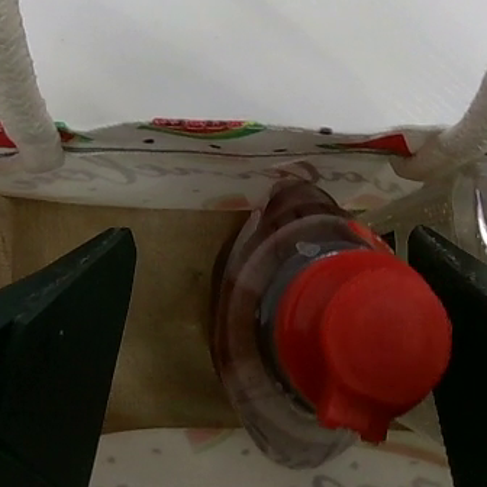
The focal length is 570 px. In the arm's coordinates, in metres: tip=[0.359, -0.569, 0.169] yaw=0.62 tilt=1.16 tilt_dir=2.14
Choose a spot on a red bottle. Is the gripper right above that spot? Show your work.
Red bottle: at (331, 341)
Where the gripper would land: (237, 285)
Error right in the picture ≈ 0.003 m
Error up in the picture ≈ -0.024 m
Picture right, in the arm's axes = (cos(yaw), sin(yaw)) = (cos(0.62), sin(0.62)) = (0.814, 0.581)
Picture up, in the arm's axes = (-sin(yaw), cos(yaw)) = (-0.581, 0.814)
Move = error right × picture right + error up × picture up = 0.003 × (0.814, 0.581) + (-0.024) × (-0.581, 0.814) = (0.016, -0.018) m
Goal = tip + move = (0.359, -0.569) + (0.016, -0.018) = (0.375, -0.587) m
Distance to move = √(0.016² + (-0.018)²) = 0.024 m
Lined up (within 0.02 m)? 0.024 ≥ 0.02, so no
